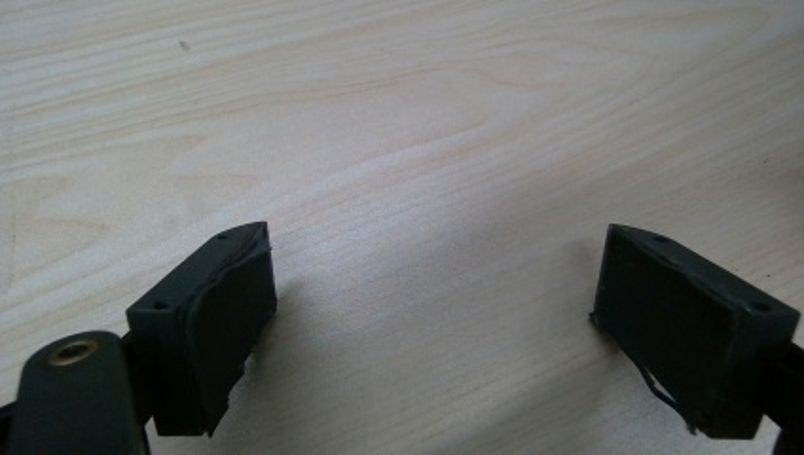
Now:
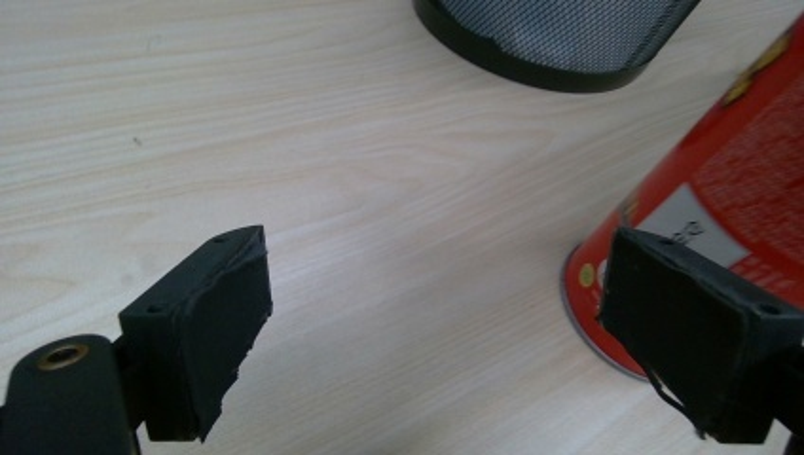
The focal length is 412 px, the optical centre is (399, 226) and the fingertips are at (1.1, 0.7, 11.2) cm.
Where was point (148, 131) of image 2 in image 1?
[199, 33]
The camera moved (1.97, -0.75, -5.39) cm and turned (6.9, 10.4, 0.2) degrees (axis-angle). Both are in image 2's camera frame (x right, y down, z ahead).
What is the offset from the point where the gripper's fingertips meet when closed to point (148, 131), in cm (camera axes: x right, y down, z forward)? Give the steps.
In image 1: (199, 33)
Lens distortion: small
Corrected for the turn = (199, 33) rotated by (-6.9, -10.4, -0.2) degrees = (109, 74)
Parallax in y = 74 − 131 = -57 px
Pixels from centre = 74 − 226 = -152 px
Depth = (focal length × move down − pixels from centre × move ahead) ÷ parallax = (412 × (-0.75) − (-152) × (-5.39)) ÷ (-57) = (-309 − 819.28) ÷ (-57) = -1128.28 ÷ (-57) = 19.8 cm
Right of the camera = (x − centre x) × depth ÷ focal length = (148 − 399) × 19.8 ÷ 412 = -12.1 cm
Down from the camera = (y − centre y) × depth ÷ focal length = (131 − 226) × 19.8 ÷ 412 = -4.6 cm
From the fingertips = (right, down, depth) − fingertips = (-12.1, -4.6, 19.8) − (1.1, 0.7, 11.2) = (-13.2, -5.3, 8.6) cm
Between the fingers? no
